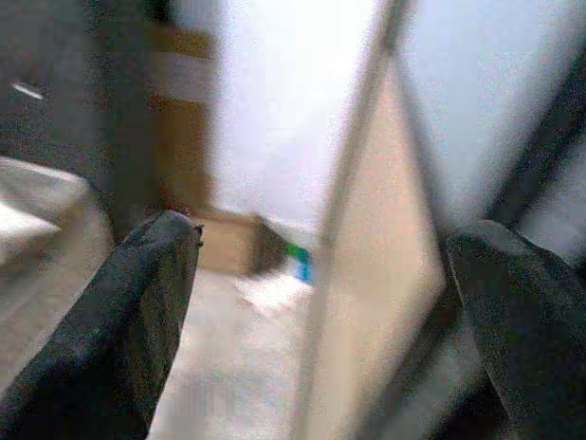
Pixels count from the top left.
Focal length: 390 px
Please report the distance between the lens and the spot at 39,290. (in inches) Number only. 25.9
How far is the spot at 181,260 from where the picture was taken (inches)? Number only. 3.3
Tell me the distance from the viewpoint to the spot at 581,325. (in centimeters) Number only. 6.0
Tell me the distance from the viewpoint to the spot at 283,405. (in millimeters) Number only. 881
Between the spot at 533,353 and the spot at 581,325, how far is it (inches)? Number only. 0.5
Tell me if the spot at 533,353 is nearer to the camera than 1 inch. no
